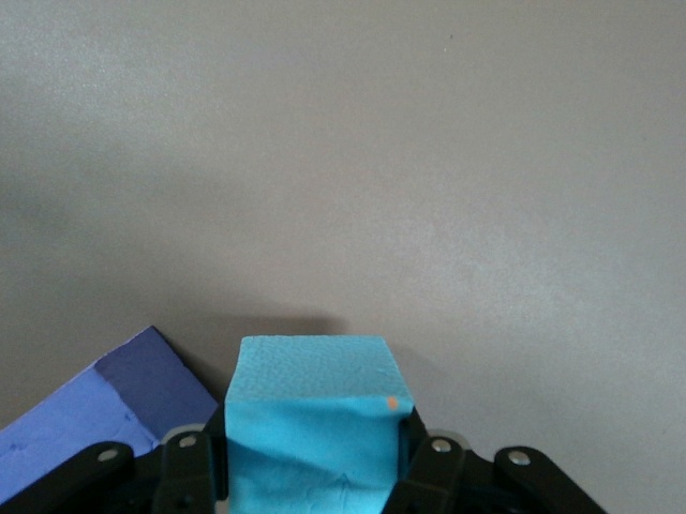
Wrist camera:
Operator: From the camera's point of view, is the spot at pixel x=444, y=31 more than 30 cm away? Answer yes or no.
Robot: no
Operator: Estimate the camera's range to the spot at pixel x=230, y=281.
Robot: Roughly 20.1 cm.
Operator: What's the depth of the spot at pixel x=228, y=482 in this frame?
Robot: 12.4 cm.
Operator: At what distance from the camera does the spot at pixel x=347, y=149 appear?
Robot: Maybe 20.1 cm.
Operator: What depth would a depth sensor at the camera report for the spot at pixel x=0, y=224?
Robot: Maybe 18.5 cm.
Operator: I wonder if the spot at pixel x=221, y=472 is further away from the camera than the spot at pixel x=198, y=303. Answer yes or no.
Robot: no
